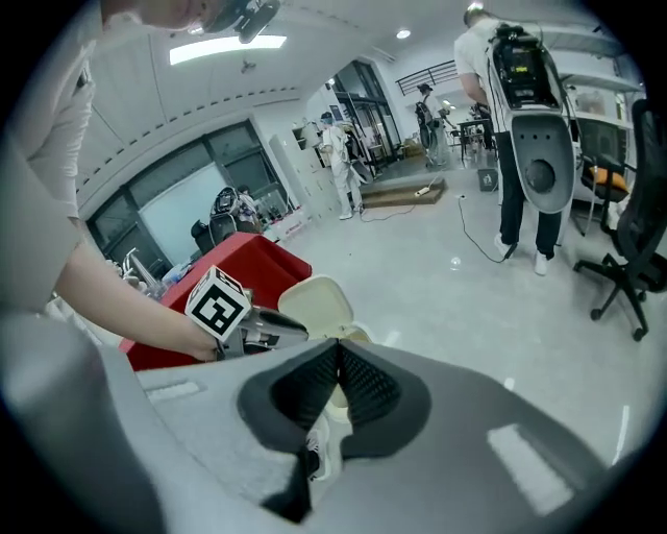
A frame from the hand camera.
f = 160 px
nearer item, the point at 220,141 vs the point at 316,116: the point at 220,141
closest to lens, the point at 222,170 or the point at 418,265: the point at 418,265
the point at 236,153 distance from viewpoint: 2.33 metres
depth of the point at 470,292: 0.78 metres
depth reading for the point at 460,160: 2.29 metres
